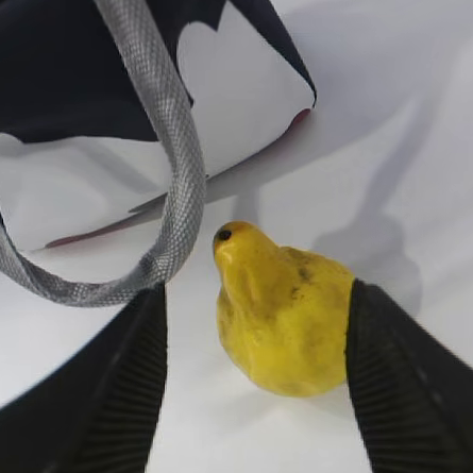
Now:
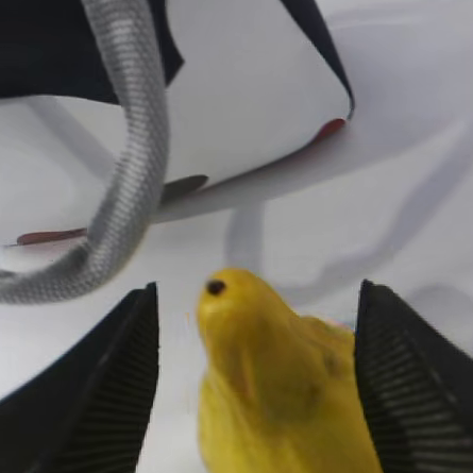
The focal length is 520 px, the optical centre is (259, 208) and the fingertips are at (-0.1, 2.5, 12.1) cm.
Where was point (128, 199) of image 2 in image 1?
[181, 221]
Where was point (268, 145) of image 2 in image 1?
[252, 141]
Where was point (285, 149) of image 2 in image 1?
[265, 142]
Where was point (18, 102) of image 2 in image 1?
[65, 146]
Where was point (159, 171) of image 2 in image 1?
[201, 198]
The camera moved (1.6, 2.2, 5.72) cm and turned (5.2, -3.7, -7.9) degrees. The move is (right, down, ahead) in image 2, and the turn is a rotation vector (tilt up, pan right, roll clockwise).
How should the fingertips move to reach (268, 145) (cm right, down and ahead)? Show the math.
In image 1: (252, 141)
Lens distortion: small
With the camera's turn undone = (252, 141) rotated by (-5.2, 3.7, 7.9) degrees = (291, 190)
Parallax in y = 190 - 145 = 45 px
Pixels from centre = 190 - 208 = -18 px
Depth = (focal length * move down - pixels from centre * move ahead) / parallax = (520 * 2.2 - (-18) * 5.72) / 45 = (1144 - (-102.96)) / 45 = 1246.96 / 45 = 27.7 cm
Right of the camera = (x - centre x) * depth / focal length = (268 - 259) * 27.7 / 520 = 0.5 cm
Down from the camera = (y - centre y) * depth / focal length = (145 - 208) * 27.7 / 520 = -3.4 cm
From the fingertips = (right, down, depth) - fingertips = (0.5, -3.4, 27.7) - (-0.1, 2.5, 12.1) = (0.6, -5.9, 15.6) cm
Between the fingers? no
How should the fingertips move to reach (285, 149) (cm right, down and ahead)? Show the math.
In image 1: (265, 142)
Lens distortion: small
With the camera's turn undone = (265, 142) rotated by (-5.2, 3.7, 7.9) degrees = (304, 193)
Parallax in y = 193 - 149 = 44 px
Pixels from centre = 193 - 208 = -15 px
Depth = (focal length * move down - pixels from centre * move ahead) / parallax = (520 * 2.2 - (-15) * 5.72) / 44 = (1144 - (-85.8)) / 44 = 1229.8 / 44 = 27.9 cm
Right of the camera = (x - centre x) * depth / focal length = (285 - 259) * 27.9 / 520 = 1.4 cm
Down from the camera = (y - centre y) * depth / focal length = (149 - 208) * 27.9 / 520 = -3.2 cm
From the fingertips = (right, down, depth) - fingertips = (1.4, -3.2, 27.9) - (-0.1, 2.5, 12.1) = (1.5, -5.7, 15.8) cm
Between the fingers? no
